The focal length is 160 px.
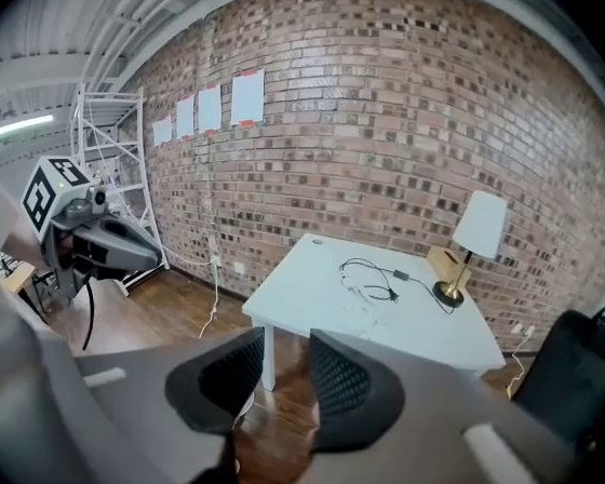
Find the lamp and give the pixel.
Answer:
(480, 225)

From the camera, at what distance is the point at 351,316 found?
368 millimetres

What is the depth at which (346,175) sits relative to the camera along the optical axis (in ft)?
2.451

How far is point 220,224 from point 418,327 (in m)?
1.215

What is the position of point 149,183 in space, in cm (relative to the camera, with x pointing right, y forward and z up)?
(-149.4, 118.0, 60.6)

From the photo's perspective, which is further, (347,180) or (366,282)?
(347,180)

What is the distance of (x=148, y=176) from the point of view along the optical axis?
115.3 cm

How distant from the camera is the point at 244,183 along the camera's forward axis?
2.996 ft

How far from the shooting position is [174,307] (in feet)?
3.756

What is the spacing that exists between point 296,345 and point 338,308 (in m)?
0.895

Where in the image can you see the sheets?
(246, 95)

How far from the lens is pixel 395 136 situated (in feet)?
2.008

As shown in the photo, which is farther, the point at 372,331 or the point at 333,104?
the point at 333,104

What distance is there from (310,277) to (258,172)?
2.163 feet

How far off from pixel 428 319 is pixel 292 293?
16.73 inches

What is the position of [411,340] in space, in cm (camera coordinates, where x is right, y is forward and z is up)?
(28.0, 33.6, -24.6)

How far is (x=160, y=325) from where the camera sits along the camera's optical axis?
0.950 m

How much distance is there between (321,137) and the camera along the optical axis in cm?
70.8

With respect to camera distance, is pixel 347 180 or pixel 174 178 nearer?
pixel 347 180
